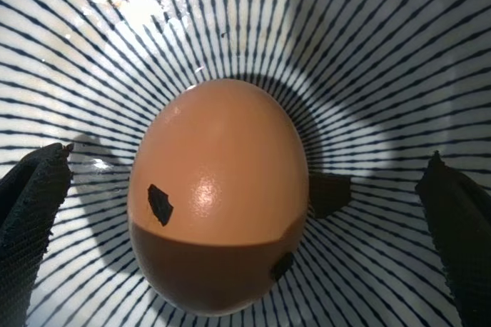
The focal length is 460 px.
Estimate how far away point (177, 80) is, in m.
0.122
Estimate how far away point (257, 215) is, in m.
0.091
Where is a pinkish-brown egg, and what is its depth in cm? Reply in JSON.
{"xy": [220, 198], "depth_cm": 8.9}
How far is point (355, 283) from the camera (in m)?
0.142
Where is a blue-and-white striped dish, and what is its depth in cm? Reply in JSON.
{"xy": [384, 26], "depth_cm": 11.3}
